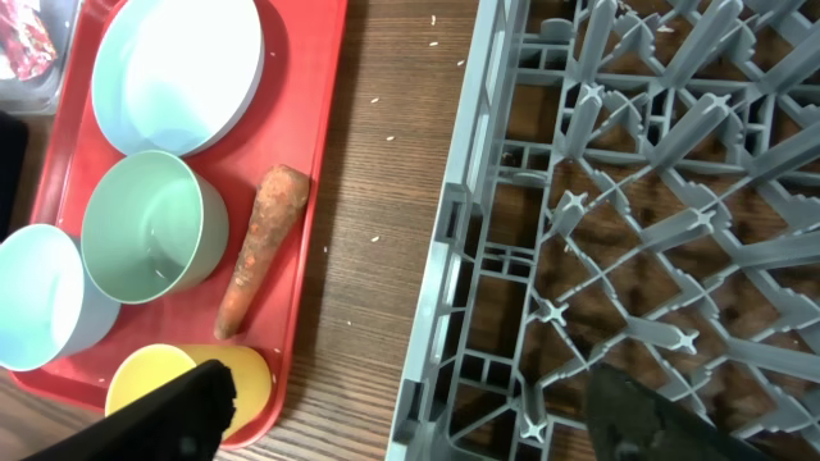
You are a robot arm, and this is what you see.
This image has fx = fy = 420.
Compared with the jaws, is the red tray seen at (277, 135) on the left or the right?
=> Left.
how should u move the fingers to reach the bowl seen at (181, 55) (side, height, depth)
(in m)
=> Left by 0.214m, then up by 0.059m, then forward by 0.348m.
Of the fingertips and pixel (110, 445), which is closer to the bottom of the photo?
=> Pixel (110, 445).
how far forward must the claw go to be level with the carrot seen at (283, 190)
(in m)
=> 0.215m.
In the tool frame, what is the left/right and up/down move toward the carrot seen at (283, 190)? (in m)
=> Left by 0.091m, then down by 0.028m.
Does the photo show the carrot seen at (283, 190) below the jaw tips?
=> No.
